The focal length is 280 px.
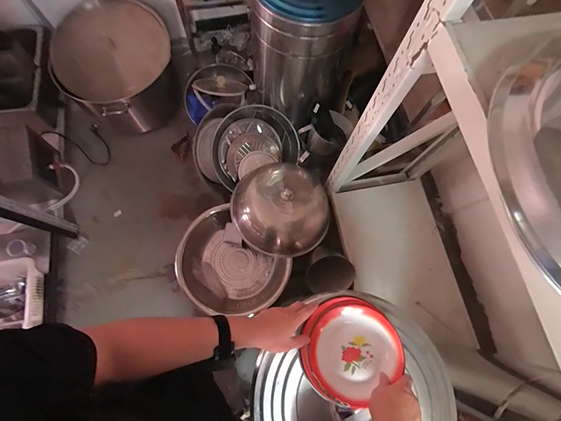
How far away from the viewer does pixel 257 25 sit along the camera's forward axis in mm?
1164

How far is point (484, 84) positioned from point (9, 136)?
1501 mm

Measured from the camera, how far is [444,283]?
1331 millimetres

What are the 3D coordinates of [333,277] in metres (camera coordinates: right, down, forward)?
(0.254, 0.320, 1.335)

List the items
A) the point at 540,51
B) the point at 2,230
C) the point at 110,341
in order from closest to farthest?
the point at 110,341 → the point at 540,51 → the point at 2,230

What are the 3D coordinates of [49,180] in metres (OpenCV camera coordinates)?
(-1.049, -0.135, 1.269)

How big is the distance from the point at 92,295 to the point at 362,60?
6.147 ft

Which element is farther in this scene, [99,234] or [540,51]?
[99,234]

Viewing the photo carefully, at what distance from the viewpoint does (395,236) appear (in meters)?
1.47

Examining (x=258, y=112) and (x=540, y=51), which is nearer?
(x=540, y=51)

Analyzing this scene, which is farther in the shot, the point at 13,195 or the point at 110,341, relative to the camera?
the point at 13,195

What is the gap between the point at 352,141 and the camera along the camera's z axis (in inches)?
43.06

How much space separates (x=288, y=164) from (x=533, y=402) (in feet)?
4.17

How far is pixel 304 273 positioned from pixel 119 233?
1.03m

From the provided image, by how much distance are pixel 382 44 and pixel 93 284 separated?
2.00 meters

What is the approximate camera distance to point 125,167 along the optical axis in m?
1.63

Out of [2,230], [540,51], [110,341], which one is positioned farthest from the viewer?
[2,230]

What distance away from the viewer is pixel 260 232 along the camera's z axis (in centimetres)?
142.7

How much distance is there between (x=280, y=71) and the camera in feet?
4.44

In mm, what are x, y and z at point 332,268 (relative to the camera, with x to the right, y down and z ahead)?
(248, 277, 1329)

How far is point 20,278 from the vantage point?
3.813 feet

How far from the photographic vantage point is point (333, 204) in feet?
4.98

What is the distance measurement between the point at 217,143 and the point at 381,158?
831mm
